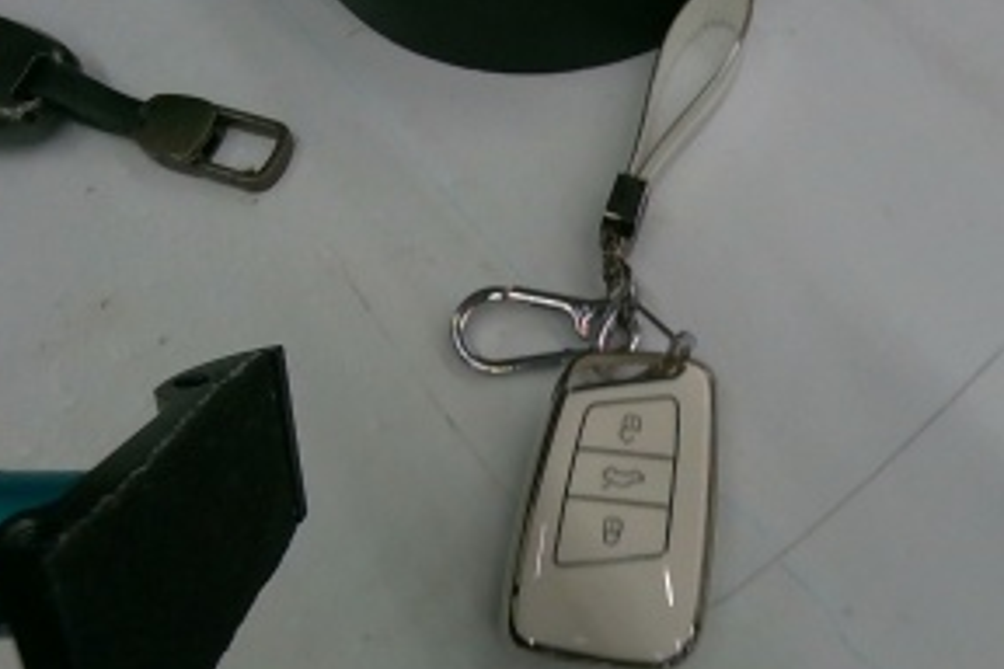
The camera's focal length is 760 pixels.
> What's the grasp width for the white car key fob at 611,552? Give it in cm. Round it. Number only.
4
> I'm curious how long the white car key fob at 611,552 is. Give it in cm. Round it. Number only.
7
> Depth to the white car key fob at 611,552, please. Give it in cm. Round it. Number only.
15
